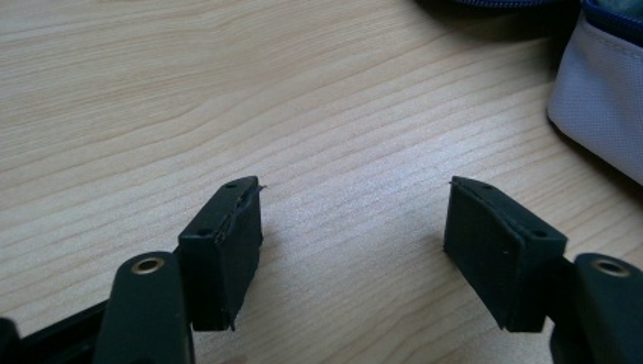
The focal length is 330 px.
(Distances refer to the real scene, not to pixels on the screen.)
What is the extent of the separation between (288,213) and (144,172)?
0.185 ft

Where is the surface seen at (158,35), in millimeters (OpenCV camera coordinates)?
(-80, -72, 160)

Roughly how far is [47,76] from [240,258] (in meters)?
0.139

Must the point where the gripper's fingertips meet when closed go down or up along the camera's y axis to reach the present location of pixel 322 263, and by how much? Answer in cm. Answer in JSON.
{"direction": "down", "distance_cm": 1.8}

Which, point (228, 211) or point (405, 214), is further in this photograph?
point (405, 214)

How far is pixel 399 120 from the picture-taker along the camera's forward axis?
13.3 cm

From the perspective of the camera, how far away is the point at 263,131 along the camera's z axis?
130 mm

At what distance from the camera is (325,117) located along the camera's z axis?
0.134 meters

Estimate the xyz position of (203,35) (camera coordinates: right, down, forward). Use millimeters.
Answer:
(-57, -71, 160)

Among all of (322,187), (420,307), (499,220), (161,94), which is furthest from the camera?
(161,94)

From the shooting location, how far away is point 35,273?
0.102m

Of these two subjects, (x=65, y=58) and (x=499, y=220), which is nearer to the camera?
(x=499, y=220)

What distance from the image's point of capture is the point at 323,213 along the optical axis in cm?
11.3

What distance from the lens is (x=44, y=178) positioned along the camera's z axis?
11.9 centimetres

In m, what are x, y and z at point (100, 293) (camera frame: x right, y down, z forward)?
(-0.067, 0.034, 0.099)

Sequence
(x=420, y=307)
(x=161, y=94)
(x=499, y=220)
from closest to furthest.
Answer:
1. (x=499, y=220)
2. (x=420, y=307)
3. (x=161, y=94)

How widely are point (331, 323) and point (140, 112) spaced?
0.112 m

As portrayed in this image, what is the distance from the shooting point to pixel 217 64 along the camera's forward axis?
149 mm

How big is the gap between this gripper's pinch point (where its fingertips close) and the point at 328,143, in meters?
0.027

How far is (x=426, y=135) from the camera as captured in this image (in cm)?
13.0

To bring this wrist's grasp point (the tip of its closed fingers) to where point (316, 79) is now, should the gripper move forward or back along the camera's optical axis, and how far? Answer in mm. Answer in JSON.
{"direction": "forward", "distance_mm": 31}

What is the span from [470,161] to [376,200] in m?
0.041

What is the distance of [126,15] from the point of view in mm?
168

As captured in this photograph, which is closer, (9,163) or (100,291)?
(100,291)

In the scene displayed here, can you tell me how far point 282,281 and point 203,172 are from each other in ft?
0.165

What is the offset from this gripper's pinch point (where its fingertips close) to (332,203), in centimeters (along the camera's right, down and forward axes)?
(-0.6, 0.0, 0.1)
